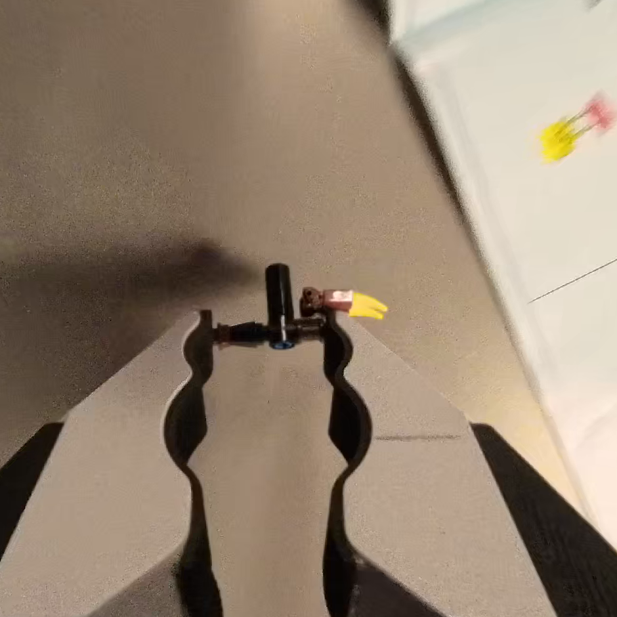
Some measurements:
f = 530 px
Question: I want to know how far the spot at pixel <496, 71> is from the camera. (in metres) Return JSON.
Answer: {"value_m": 0.187}

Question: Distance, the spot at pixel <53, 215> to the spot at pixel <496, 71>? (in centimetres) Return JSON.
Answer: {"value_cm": 15.1}

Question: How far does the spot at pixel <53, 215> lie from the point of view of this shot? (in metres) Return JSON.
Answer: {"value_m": 0.168}

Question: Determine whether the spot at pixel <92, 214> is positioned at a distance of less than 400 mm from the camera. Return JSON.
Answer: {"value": true}

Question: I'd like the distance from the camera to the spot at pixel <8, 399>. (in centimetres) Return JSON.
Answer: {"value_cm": 16.4}

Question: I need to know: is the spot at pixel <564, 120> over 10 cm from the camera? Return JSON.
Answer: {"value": true}

